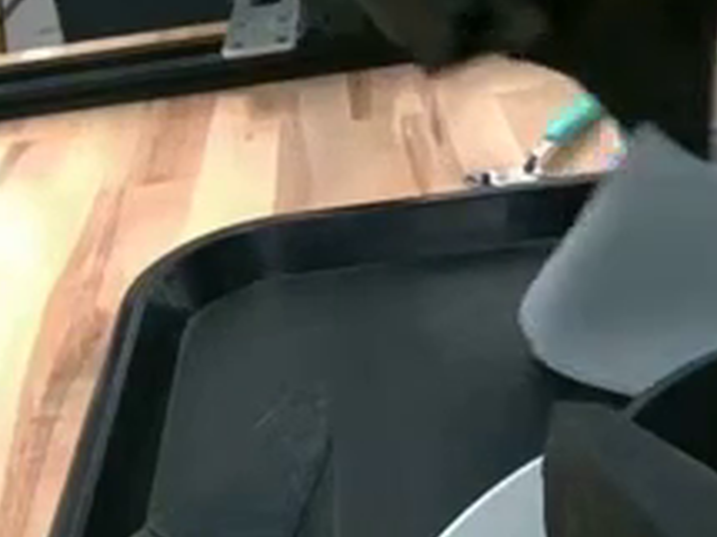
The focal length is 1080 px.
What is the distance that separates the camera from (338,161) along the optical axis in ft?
2.073

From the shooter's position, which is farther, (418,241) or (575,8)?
(418,241)

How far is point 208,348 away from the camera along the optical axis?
462mm

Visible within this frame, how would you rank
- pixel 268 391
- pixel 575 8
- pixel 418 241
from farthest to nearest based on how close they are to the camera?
pixel 418 241
pixel 268 391
pixel 575 8

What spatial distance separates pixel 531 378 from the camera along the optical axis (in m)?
0.414

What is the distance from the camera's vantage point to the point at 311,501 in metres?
0.081

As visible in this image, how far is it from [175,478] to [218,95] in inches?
16.55

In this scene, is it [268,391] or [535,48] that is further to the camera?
[268,391]

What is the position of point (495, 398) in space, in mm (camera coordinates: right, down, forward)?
(51, 49, 407)

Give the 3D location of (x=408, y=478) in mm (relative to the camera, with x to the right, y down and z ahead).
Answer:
(17, 72, 373)

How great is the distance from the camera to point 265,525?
0.075m

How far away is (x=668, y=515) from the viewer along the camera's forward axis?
78mm

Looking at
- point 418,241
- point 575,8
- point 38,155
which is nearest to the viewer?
point 575,8

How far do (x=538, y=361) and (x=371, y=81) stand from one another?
36.4 cm

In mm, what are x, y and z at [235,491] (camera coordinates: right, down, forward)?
(-9, 17, 81)

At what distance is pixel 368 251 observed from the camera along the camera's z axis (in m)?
0.506

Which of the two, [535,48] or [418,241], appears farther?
[418,241]

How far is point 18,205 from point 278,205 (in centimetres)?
16.3

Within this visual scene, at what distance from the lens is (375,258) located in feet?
1.658

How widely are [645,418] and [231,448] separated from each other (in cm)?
20.2

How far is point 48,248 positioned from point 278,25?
0.321 meters

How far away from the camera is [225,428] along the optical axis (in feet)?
1.355

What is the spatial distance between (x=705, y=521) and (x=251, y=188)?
1.797 ft
